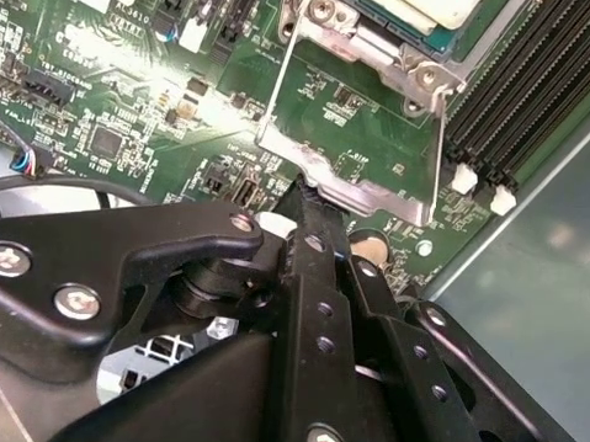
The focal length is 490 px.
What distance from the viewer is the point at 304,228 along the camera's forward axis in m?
0.135

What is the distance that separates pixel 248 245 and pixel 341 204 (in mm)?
56

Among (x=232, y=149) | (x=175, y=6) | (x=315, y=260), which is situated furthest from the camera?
(x=232, y=149)

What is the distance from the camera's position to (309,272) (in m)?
0.111

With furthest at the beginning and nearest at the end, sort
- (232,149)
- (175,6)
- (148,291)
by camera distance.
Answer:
1. (232,149)
2. (175,6)
3. (148,291)

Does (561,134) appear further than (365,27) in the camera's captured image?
Yes

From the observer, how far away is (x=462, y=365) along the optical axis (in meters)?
0.107

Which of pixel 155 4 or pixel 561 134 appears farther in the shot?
pixel 561 134

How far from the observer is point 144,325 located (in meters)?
0.098

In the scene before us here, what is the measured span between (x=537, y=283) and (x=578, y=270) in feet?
0.059

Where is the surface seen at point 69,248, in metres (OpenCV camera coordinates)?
(-0.036, 0.004, 0.077)

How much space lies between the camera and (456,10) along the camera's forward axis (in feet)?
0.551

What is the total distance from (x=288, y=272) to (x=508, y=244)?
0.144m

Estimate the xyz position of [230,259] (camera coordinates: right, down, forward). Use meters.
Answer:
(-0.015, 0.009, 0.114)

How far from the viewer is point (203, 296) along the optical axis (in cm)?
11.4

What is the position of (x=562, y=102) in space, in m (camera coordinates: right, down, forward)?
(0.102, -0.045, 0.192)

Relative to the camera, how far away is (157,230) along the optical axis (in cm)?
9.5

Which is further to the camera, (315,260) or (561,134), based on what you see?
(561,134)

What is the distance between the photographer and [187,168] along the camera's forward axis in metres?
0.205

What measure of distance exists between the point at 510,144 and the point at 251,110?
0.105m

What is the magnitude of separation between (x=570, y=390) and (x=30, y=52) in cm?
32.0

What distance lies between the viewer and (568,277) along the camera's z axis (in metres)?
0.226
